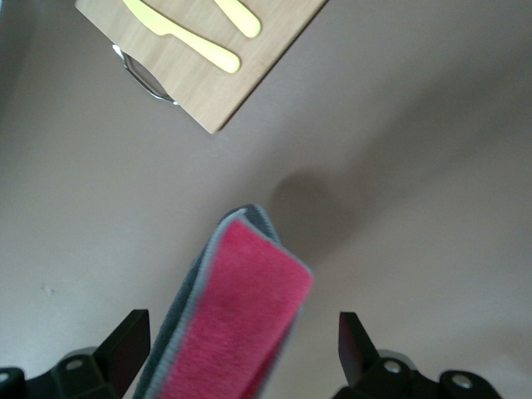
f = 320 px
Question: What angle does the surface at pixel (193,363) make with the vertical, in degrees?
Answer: around 36°

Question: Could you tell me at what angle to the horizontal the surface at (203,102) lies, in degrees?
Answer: around 2°

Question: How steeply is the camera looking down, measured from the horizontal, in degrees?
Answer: around 65°

